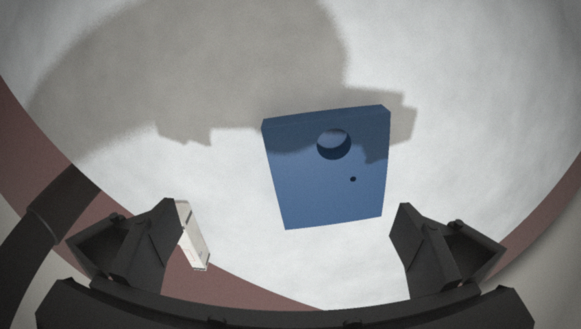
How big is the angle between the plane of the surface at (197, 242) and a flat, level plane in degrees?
90

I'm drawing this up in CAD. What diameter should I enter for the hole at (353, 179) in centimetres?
0.5

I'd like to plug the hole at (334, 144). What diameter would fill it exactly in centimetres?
2.2

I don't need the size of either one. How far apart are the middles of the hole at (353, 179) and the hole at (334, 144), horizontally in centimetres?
3.1

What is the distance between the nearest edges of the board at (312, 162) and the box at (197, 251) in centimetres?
8.2

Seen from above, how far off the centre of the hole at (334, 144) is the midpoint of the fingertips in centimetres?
3.1

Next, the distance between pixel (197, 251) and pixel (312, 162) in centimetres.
14.1

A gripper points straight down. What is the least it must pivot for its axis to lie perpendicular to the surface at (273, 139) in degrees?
0

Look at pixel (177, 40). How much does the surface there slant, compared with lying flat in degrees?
0

